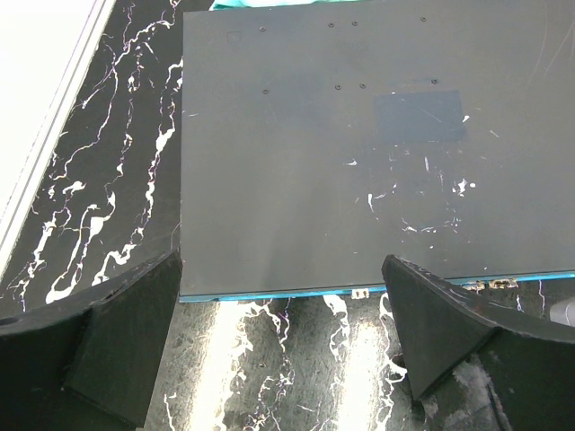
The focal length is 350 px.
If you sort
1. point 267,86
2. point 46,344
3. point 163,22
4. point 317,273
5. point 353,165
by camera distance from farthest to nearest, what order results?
point 163,22 → point 267,86 → point 353,165 → point 317,273 → point 46,344

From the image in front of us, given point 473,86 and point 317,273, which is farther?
point 473,86

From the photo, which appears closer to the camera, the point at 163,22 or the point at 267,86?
the point at 267,86

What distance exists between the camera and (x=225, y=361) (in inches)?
12.29

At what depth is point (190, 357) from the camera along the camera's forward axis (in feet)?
1.028

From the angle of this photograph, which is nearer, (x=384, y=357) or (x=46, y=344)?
(x=46, y=344)

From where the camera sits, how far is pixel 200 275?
0.287 meters

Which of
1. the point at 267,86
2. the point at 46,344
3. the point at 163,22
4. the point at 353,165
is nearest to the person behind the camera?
the point at 46,344

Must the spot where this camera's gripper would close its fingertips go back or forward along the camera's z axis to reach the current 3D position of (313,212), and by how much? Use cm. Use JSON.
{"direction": "forward", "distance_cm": 15.0}

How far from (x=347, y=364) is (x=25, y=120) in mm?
417

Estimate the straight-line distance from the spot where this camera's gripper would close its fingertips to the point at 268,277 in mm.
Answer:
141

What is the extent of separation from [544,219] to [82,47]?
50.5 centimetres

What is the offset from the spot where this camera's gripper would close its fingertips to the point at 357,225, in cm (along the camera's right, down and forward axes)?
(5.9, -1.3, 14.6)

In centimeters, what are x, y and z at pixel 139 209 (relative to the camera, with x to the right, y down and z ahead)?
(-14.8, -0.9, 34.7)

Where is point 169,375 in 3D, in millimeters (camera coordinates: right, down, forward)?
(-107, 140, 310)

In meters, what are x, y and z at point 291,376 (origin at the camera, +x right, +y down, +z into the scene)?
(0.002, 0.139, 0.308)

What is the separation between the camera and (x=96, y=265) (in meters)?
0.335

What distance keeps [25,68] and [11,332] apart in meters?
0.456

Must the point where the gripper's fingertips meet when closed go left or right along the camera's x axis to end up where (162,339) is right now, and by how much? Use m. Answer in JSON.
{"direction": "left", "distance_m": 0.044}

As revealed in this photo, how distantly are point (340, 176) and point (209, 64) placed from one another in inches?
6.61

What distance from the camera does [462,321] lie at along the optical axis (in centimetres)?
8.8

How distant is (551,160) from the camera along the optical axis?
30.5 cm

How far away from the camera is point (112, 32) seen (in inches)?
15.75

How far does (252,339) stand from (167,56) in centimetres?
31.9

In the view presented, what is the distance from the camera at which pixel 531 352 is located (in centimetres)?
6.4

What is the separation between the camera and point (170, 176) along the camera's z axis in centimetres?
35.5

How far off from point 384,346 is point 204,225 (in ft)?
0.627
